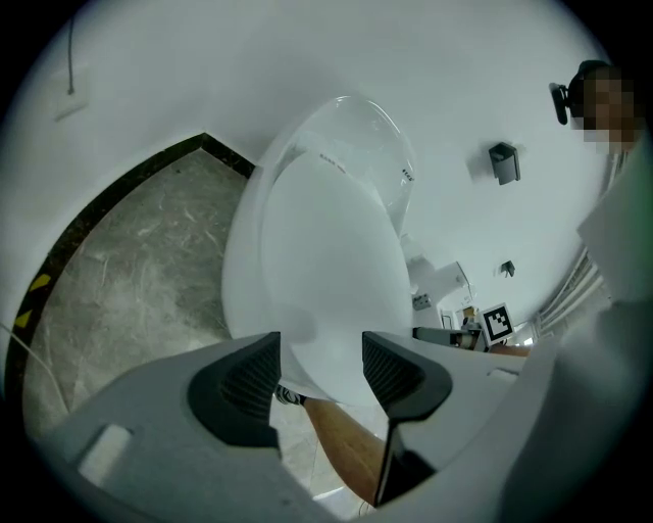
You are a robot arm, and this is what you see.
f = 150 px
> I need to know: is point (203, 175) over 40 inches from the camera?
No.
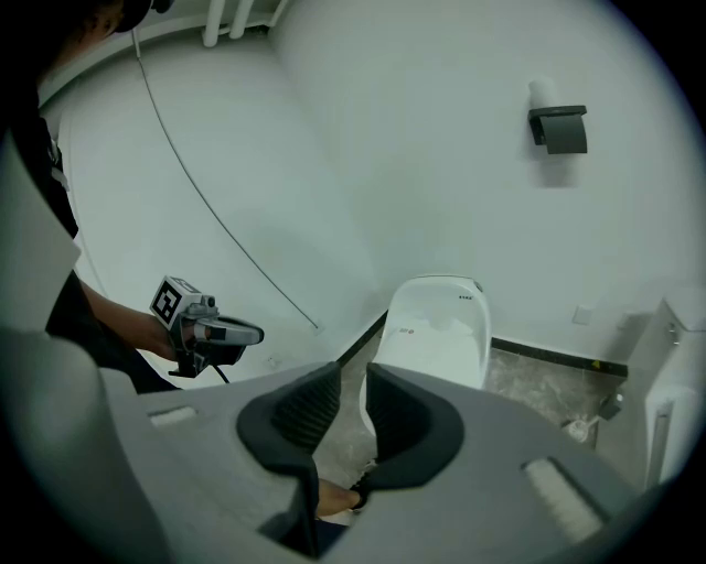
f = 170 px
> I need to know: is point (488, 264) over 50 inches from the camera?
No.
